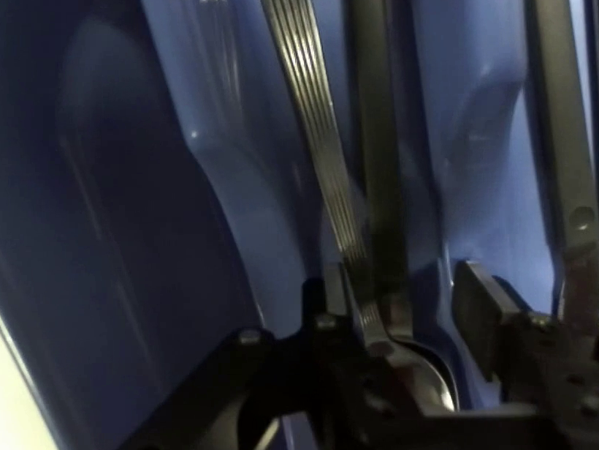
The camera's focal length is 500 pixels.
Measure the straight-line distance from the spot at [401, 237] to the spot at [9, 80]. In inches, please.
4.8

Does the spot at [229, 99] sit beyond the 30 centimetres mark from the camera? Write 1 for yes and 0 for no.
0

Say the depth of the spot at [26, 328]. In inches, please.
5.6

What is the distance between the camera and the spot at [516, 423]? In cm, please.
8.7

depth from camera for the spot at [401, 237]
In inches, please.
6.4

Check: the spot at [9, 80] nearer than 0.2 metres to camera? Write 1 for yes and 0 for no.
1

